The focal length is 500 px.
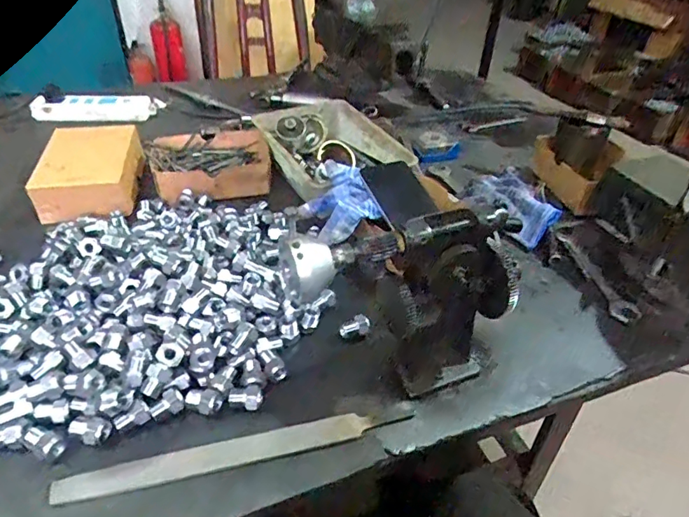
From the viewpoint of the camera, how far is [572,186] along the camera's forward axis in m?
0.79

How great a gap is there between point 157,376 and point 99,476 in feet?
0.29

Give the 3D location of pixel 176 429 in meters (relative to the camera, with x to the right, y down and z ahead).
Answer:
(-0.150, 0.153, 0.445)

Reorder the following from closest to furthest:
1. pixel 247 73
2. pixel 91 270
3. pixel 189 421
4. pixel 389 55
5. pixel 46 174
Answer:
pixel 189 421, pixel 91 270, pixel 46 174, pixel 389 55, pixel 247 73

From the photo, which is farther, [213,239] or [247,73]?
[247,73]

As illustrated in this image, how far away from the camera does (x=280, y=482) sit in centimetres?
41.1

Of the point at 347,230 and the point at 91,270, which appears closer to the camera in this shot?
the point at 91,270

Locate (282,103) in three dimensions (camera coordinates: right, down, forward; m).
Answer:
(-0.124, -0.309, 0.992)

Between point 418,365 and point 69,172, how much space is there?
1.747 feet

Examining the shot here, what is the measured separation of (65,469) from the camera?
41.3 cm

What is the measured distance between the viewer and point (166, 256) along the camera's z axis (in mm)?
524

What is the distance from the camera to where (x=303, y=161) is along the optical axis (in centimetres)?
78.2

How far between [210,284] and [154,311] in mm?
66

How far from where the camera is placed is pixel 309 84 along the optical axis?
1259mm

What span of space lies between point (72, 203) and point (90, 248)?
157 mm

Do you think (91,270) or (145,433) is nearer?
(145,433)

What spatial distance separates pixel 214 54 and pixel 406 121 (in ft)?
3.50

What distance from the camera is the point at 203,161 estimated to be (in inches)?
30.03

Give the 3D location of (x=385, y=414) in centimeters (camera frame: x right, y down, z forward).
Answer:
(3.8, 14.4, 45.8)

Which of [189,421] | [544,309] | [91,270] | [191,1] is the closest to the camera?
[189,421]

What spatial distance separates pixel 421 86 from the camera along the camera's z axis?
1.06m

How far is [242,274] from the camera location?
560mm

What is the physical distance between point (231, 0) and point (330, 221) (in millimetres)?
1466
